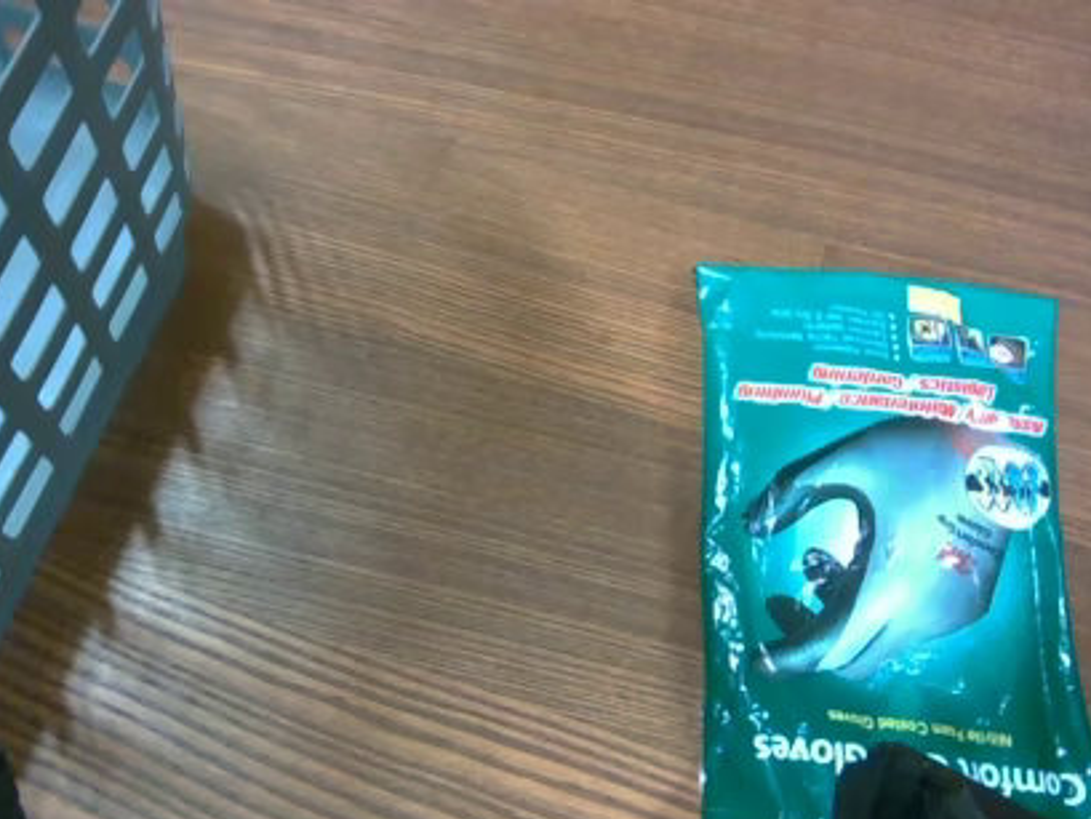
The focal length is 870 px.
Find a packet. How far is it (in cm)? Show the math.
Pixel: (881, 537)
Edges: (708, 612), (1066, 609)
Size in the image = sqrt((1066 - 708)**2 + (612 - 609)**2) = 358 px
Physical size ~ 12.4 cm
Depth = focal length * physical size / size in the image = 870 * 12.4 / 358 = 30.1 cm
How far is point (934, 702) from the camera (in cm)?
28.6
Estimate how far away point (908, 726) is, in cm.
28.4
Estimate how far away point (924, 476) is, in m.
0.310
